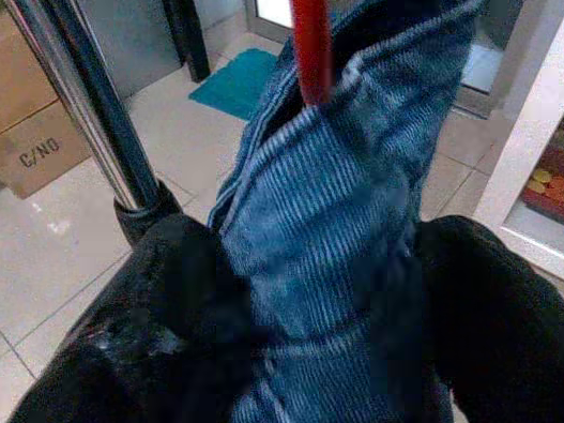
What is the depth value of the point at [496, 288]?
7.3 centimeters
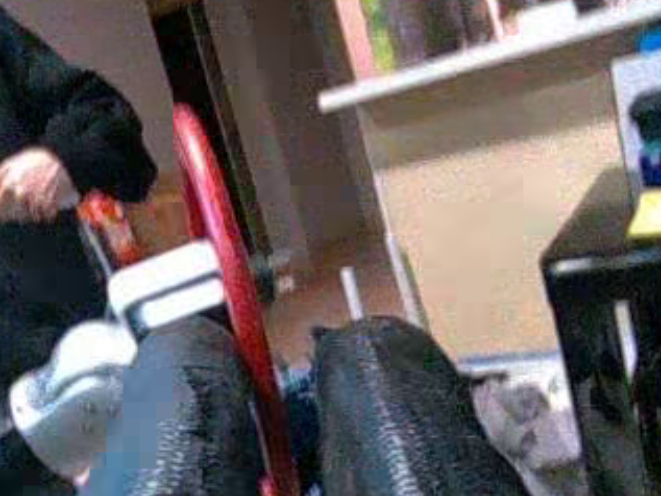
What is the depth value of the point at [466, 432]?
7.0 centimeters
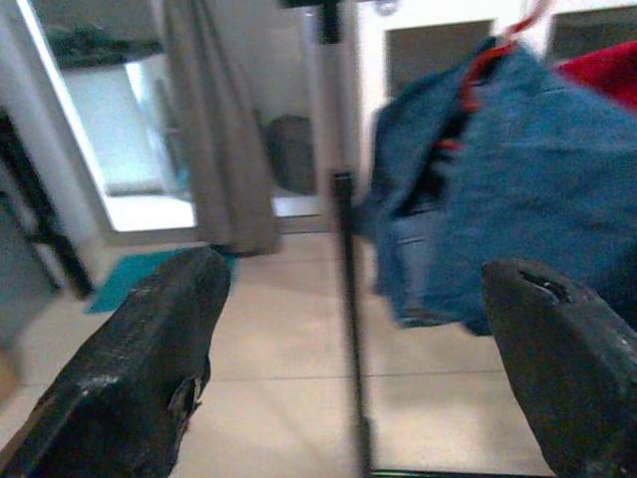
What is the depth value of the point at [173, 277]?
7.9 centimeters
